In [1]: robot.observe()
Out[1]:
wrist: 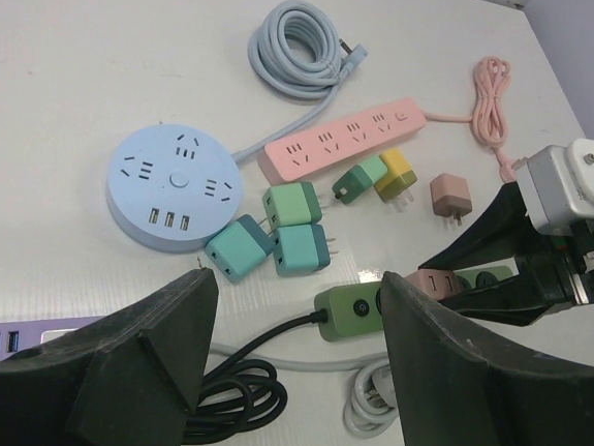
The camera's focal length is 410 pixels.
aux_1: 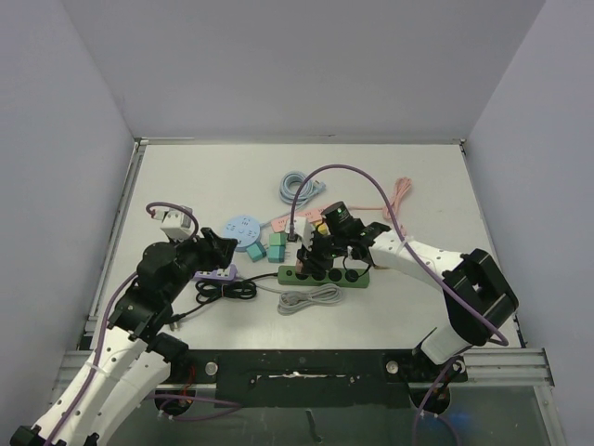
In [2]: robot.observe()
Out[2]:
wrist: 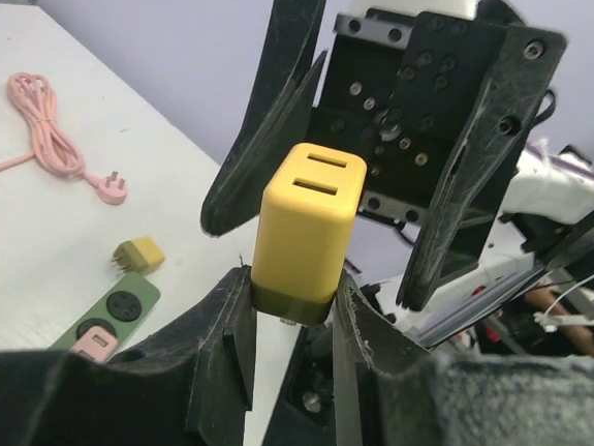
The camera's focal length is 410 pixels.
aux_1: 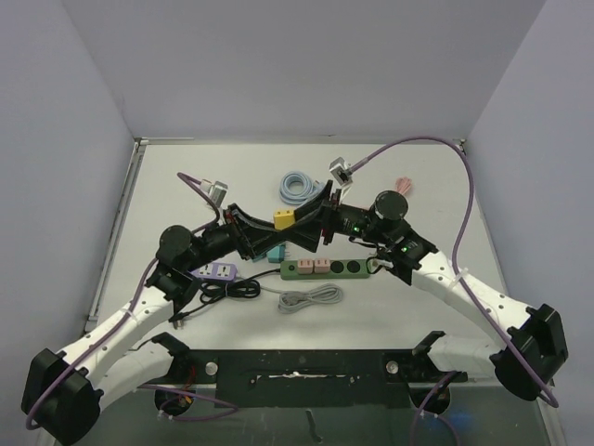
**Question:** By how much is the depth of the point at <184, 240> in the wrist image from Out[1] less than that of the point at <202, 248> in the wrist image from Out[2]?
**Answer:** 0.283 m.

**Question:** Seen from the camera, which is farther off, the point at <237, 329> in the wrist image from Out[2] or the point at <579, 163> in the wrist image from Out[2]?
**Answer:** The point at <579, 163> in the wrist image from Out[2].

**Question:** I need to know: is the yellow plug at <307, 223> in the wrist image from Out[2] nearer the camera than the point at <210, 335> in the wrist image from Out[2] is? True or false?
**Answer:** False.

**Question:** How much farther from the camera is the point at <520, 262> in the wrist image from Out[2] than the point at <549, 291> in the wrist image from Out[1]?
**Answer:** 0.246 m.

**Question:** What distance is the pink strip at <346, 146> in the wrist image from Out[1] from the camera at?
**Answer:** 0.429 m.

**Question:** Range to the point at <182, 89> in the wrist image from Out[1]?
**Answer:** 0.407 m.

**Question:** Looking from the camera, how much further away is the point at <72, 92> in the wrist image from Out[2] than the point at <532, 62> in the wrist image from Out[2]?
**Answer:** 0.492 m.

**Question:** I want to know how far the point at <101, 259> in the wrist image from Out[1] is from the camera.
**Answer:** 0.318 m.

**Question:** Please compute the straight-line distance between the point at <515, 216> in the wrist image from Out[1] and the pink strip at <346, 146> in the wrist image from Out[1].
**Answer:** 0.208 m.

